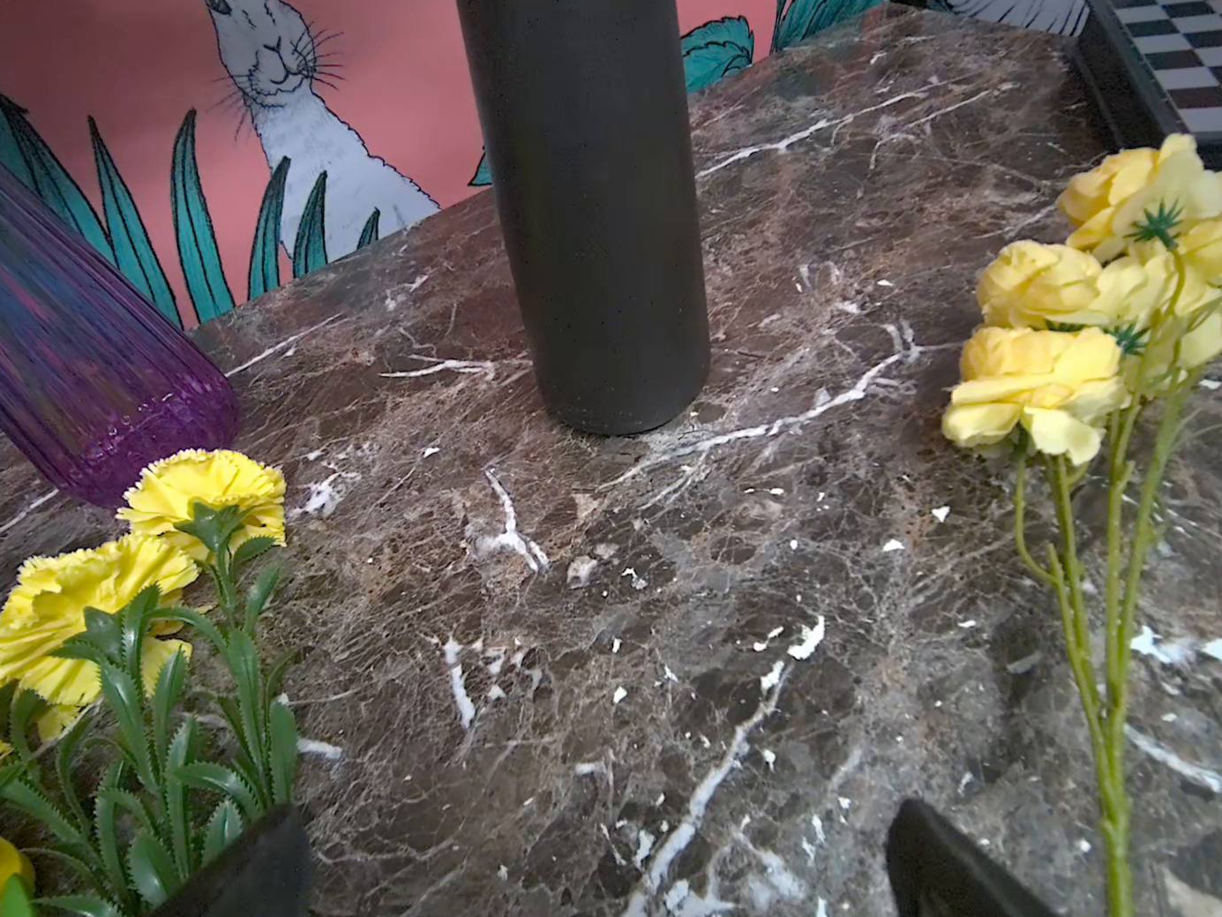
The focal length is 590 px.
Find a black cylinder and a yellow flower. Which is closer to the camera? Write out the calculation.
Black cylinder: at (575, 64), depth ≈ 20.1 cm
Yellow flower: at (222, 480), depth ≈ 28.2 cm
Comparison: 20.1 < 28.2
Closer to the camera: black cylinder
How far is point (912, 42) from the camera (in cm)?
56.8
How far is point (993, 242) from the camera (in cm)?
37.2
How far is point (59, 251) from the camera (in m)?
0.286
